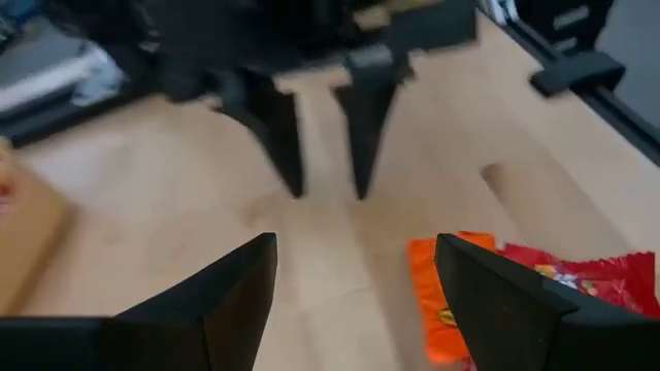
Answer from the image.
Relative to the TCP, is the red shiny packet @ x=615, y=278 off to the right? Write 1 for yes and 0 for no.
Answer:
1
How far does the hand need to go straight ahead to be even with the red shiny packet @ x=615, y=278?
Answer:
0.037 metres
